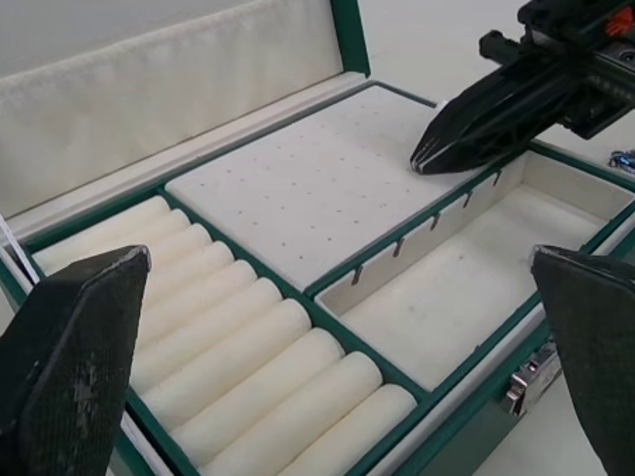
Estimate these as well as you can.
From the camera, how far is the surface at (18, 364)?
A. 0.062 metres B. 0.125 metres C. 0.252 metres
A.
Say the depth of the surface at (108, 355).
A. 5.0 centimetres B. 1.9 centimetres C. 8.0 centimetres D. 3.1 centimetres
C.
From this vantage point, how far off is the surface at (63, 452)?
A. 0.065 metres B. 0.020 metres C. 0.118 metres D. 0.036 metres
A.
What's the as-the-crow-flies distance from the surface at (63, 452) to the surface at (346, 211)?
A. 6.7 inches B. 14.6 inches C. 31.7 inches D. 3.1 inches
A.
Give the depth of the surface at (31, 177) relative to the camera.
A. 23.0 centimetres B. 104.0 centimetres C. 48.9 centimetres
A.
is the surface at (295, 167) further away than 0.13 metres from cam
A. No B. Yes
B.
